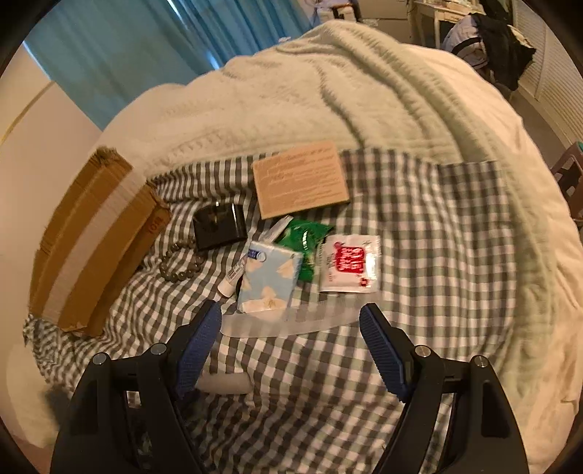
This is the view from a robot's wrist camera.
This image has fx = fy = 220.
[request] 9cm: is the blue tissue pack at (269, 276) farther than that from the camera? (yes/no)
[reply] Yes.
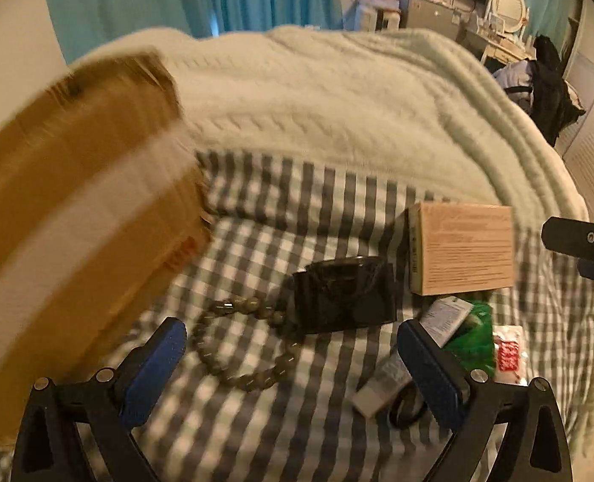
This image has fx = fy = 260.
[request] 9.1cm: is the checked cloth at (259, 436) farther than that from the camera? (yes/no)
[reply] Yes.
